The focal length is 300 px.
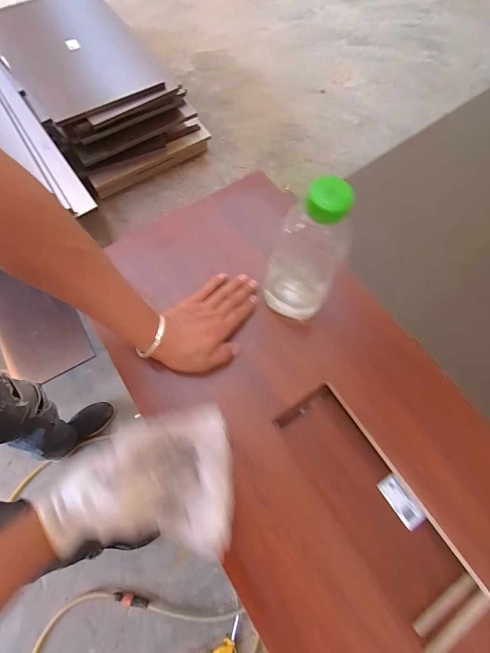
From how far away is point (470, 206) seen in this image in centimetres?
61.9

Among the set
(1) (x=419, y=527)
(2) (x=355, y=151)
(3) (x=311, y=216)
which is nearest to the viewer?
(3) (x=311, y=216)

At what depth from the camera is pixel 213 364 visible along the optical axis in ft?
1.351

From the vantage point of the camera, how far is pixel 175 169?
4.762 ft

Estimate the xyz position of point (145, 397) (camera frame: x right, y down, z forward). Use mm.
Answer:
(-135, 97, 411)

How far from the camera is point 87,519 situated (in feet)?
1.140

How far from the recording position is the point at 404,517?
1.316ft

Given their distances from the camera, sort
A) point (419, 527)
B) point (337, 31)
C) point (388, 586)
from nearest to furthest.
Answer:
point (388, 586) < point (419, 527) < point (337, 31)

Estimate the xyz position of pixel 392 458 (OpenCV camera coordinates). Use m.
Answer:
(0.197, 0.176, 0.401)

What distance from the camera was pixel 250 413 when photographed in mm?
426

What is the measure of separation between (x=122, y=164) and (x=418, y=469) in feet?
4.698

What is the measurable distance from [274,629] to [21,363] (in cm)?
100.9

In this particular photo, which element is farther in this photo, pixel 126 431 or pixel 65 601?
pixel 65 601

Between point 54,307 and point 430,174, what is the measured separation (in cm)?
110.8

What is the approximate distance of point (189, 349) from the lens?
393mm

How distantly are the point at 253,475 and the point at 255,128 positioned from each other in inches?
67.16

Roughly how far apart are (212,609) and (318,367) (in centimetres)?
90.2

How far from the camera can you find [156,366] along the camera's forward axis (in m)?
0.433

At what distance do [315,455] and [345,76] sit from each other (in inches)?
83.67

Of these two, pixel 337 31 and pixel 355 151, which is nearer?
pixel 355 151

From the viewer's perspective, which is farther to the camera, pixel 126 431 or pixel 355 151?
pixel 355 151

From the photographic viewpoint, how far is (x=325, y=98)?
1.631m

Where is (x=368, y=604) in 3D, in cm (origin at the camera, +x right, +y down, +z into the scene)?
(14.1, 31.8, 34.4)
